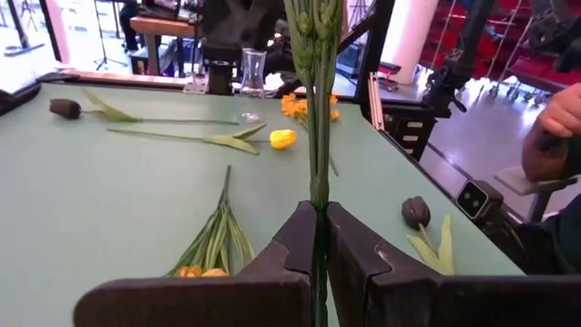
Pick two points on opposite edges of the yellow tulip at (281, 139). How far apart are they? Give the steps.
Actual size ≈ 4.6 cm
Endpoints: (270, 139), (295, 139)
Size in the image = 295 - 270 = 25 px
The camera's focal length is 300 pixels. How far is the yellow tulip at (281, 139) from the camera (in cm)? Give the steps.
Depth = focal length * actual size / size in the image = 300 * 4.6 / 25 = 55.2 cm
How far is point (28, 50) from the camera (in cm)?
318.4
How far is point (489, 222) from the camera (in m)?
0.404
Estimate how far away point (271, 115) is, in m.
0.655
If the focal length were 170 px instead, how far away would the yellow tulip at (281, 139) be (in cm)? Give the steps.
Depth = focal length * actual size / size in the image = 170 * 4.6 / 25 = 31.3 cm
